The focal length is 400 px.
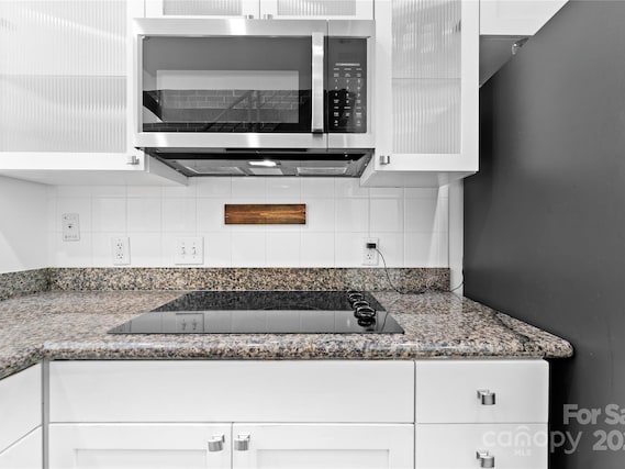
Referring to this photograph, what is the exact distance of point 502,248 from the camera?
1269 millimetres

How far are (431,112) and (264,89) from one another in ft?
1.76

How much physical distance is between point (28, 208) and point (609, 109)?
1.90 m

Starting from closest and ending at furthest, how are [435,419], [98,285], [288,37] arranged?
[435,419]
[288,37]
[98,285]

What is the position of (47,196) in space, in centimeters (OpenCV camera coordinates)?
(-111, -16, 171)

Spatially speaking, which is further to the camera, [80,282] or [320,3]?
[80,282]

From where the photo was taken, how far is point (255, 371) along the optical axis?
0.96 meters

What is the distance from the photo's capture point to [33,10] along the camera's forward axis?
1.32 m

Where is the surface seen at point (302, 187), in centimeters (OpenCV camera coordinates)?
(-4, -20, 169)

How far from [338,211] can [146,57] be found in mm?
886

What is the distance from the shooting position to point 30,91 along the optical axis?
1.33m

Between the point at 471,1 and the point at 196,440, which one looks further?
the point at 471,1

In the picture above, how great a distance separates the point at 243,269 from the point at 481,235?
95cm

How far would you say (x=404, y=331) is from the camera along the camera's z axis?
1015 mm

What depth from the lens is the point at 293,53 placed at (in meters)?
1.22

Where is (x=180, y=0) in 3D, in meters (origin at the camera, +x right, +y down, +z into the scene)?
(-0.42, -0.75, 1.30)

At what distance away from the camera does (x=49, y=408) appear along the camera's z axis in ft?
3.16

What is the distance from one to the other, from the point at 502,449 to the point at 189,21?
1444 millimetres

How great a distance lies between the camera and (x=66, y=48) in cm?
132

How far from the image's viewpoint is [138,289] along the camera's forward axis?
5.54ft

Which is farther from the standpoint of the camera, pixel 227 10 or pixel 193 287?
pixel 193 287

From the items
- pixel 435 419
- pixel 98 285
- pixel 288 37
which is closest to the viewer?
pixel 435 419

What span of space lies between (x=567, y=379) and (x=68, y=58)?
5.66 ft
